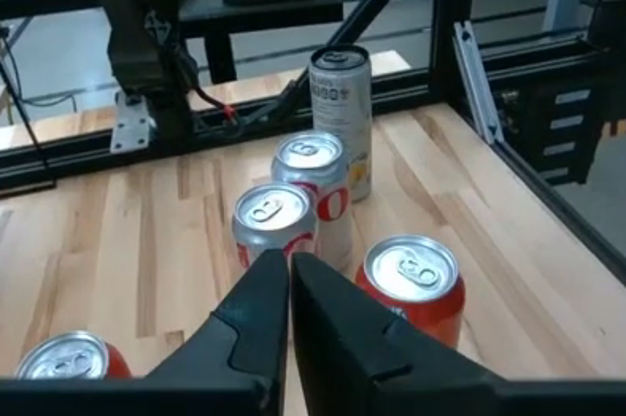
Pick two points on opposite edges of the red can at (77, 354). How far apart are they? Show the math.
Physical size ≈ 5.4 cm
Edges: (27, 354), (121, 354)
Apparent size = 121 − 27 = 94 px
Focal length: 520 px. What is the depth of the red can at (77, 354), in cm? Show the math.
Distance from the camera = focal length × physical size ÷ apparent size = 520 × 5.4 ÷ 94 = 29.9 cm
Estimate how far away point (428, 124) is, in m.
0.642
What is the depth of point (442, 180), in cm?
55.5
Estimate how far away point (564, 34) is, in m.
0.742
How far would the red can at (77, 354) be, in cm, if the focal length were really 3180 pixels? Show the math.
Distance from the camera = focal length × physical size ÷ apparent size = 3180 × 5.4 ÷ 94 = 182.7 cm
